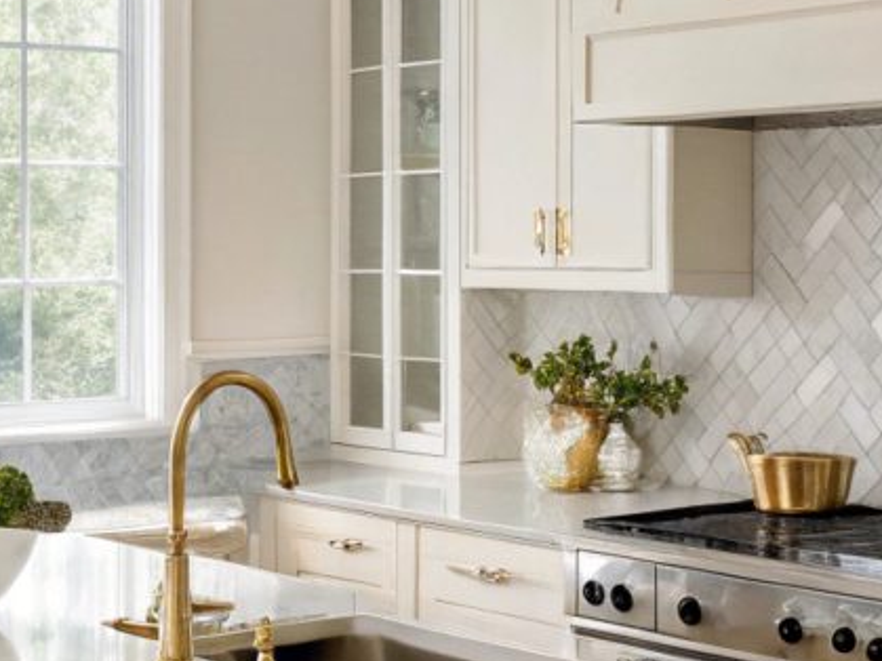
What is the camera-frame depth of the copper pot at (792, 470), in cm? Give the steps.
Opposite edges: (728, 442), (857, 468)
Physical span across the line of sight: about 27.2 cm
Span in the image = sqrt((857 - 728)^2 + (468 - 442)^2) = 132 px
Focal length: about 2150 px
Distance from the camera = focal length * physical span / span in the image = 2150 * 27.2 / 132 = 443.0 cm
